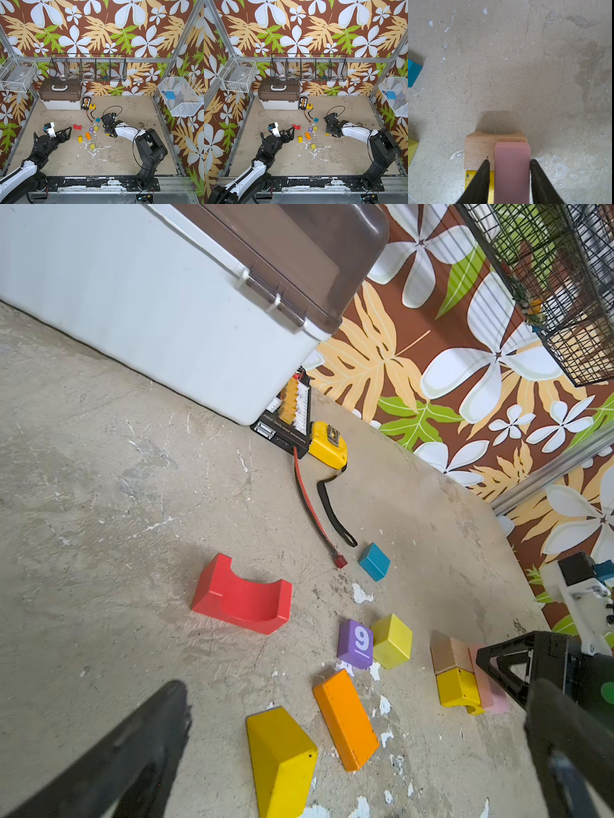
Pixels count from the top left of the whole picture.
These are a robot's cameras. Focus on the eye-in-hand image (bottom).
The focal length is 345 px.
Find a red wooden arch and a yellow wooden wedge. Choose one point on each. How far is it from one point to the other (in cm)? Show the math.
Red wooden arch: at (241, 599), depth ≈ 24.7 cm
Yellow wooden wedge: at (280, 757), depth ≈ 19.8 cm
Difference in the image plane ≈ 8.2 cm
Depth difference = 24.7 − 19.8 = 4.9 cm
Distance = √(difference in the image plane² + depth difference²) = √(8.2² + 4.9²) = 9.6 cm
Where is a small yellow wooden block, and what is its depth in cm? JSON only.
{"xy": [455, 688], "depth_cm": 35.0}
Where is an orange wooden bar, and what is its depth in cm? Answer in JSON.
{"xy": [345, 719], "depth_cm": 25.4}
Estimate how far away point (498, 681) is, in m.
0.339
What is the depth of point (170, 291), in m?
0.256
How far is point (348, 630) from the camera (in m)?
0.303
